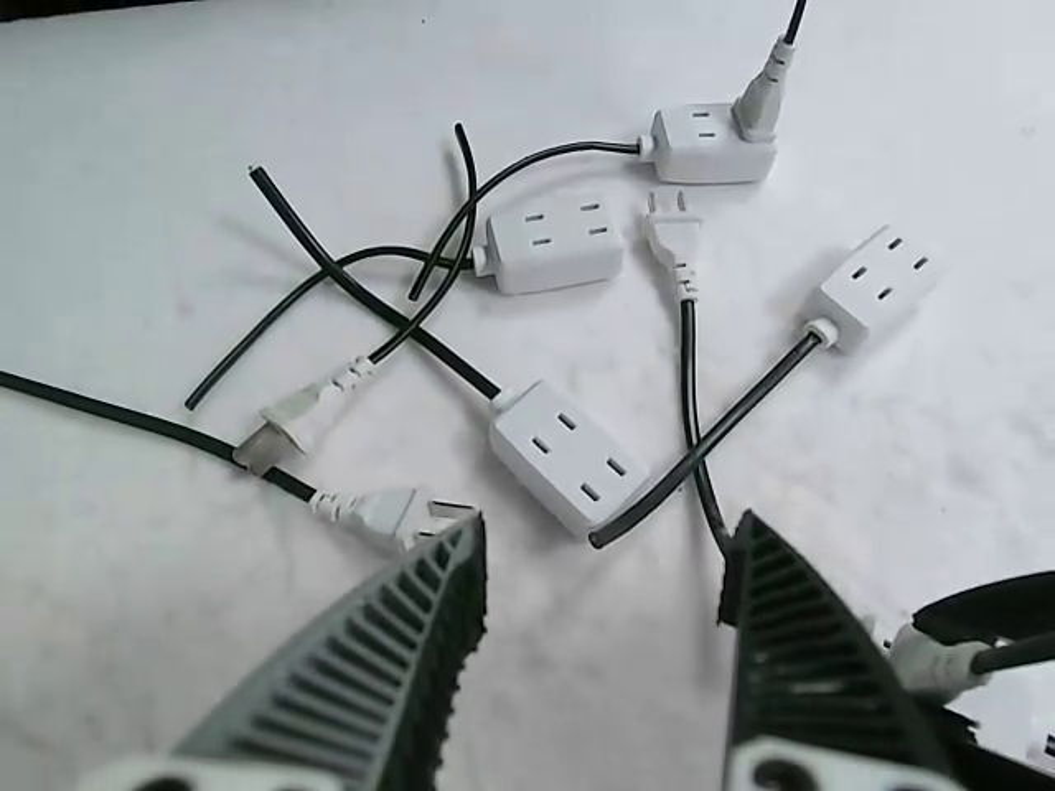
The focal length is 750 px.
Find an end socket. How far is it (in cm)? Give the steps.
Pixel: (874, 285)
Edges: (845, 260), (902, 317)
Apparent size = sqrt((902 - 845)**2 + (317 - 260)**2) = 81 px
Physical size ~ 2.5 cm
Distance = focal length * physical size / apparent size = 750 * 2.5 / 81 = 23.1 cm
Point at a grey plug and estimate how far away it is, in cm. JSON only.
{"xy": [762, 93], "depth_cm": 25.9}
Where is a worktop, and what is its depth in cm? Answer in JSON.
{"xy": [131, 198], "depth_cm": 26.7}
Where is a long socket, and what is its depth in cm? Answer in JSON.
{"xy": [551, 243], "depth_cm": 24.6}
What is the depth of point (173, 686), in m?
0.20
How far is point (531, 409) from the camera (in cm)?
22.0
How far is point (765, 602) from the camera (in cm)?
10.5
